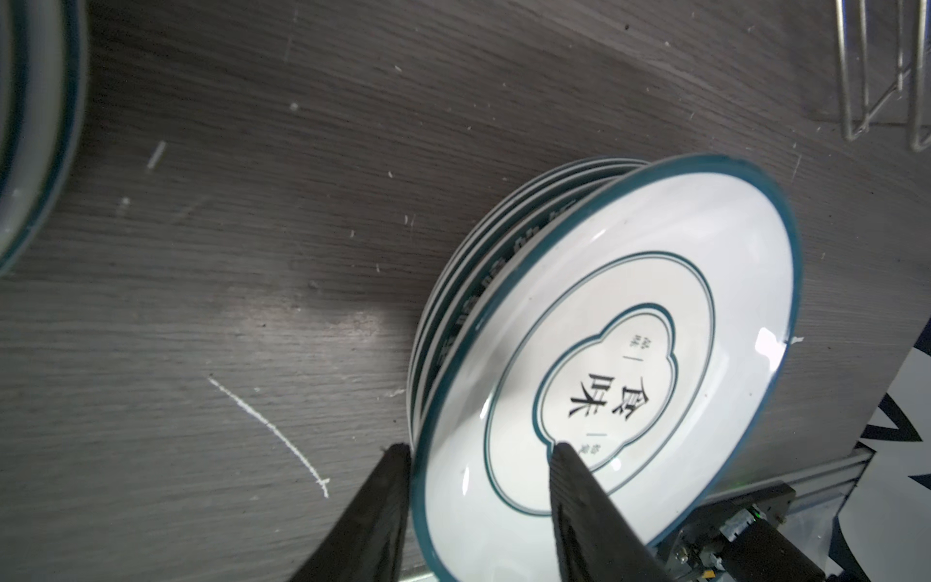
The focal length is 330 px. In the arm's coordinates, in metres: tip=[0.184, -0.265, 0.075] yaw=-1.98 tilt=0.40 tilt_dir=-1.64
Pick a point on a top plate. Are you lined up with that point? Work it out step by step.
Top plate: at (629, 353)
Where the gripper would land: (462, 438)
Gap right in the image ≈ 0.076 m
Gap up in the image ≈ 0.007 m
Image right, in the arm's axes = (cos(yaw), sin(yaw)) = (cos(-1.98), sin(-1.98)) = (-0.398, -0.917)
Image up, in the arm's axes = (-sin(yaw), cos(yaw)) = (0.917, -0.398)
Move = gap right × image right + gap up × image up = 0.076 × (-0.398, -0.917) + 0.007 × (0.917, -0.398) = (-0.024, -0.072) m
Target = tip + move = (0.184, -0.265) + (-0.024, -0.072) = (0.160, -0.337) m
Length of the move = √((-0.024)² + (-0.072)²) = 0.076 m
Lined up (within 0.02 m)? 0.076 ≥ 0.02, so no
